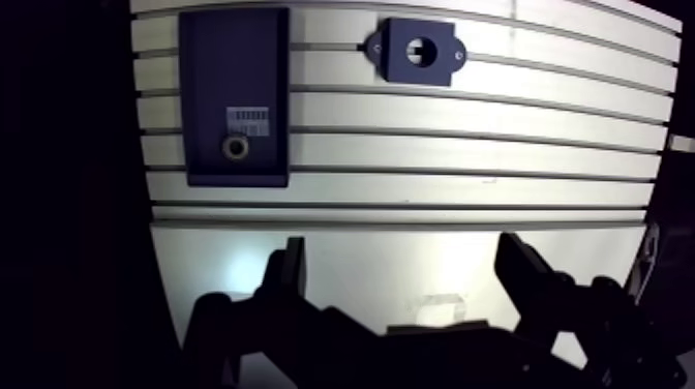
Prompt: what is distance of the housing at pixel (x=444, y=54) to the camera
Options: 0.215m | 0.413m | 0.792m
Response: 0.413m

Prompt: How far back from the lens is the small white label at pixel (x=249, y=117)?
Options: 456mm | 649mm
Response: 456mm

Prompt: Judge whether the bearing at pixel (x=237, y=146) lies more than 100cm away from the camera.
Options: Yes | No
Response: No

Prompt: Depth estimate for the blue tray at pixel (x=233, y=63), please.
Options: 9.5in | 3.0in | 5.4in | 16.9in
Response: 16.9in

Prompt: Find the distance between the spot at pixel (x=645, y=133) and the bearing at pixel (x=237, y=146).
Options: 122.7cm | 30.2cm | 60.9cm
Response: 60.9cm

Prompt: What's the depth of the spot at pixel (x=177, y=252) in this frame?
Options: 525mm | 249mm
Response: 525mm

